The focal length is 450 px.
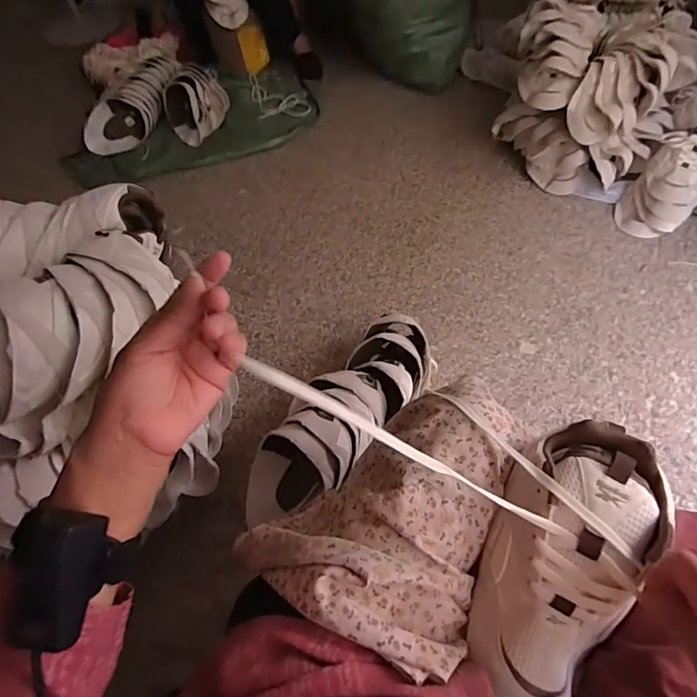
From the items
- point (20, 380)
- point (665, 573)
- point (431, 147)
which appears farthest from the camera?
point (431, 147)

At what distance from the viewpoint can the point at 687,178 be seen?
1.08 metres

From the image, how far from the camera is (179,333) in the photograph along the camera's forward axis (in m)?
0.30

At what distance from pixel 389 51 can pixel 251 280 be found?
3.257 ft

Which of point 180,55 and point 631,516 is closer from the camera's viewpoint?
point 631,516

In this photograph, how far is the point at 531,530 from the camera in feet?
1.17

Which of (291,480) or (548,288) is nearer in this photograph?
(291,480)

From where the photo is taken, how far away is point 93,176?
1.42 metres

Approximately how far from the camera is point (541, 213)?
121.3 centimetres

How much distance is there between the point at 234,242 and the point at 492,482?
1004 mm

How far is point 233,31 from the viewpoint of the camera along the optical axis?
1.50 meters

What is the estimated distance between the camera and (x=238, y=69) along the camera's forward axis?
5.178 ft

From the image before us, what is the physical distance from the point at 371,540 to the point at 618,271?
3.253ft

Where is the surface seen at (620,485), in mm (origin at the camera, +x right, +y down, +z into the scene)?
(209, 105, 346)

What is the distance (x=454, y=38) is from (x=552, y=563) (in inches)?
66.34

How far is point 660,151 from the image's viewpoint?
1.11 metres

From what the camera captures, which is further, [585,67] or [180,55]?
[180,55]

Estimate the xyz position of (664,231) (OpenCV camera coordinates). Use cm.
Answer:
(78.1, -28.9, 111.5)

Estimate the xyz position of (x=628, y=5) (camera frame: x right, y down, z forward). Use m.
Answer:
(0.837, -1.026, 1.352)

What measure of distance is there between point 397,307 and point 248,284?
374mm

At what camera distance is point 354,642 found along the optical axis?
34.1 centimetres

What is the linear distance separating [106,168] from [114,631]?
1.49 meters

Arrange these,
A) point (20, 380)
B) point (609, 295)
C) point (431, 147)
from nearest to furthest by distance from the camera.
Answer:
point (20, 380)
point (609, 295)
point (431, 147)
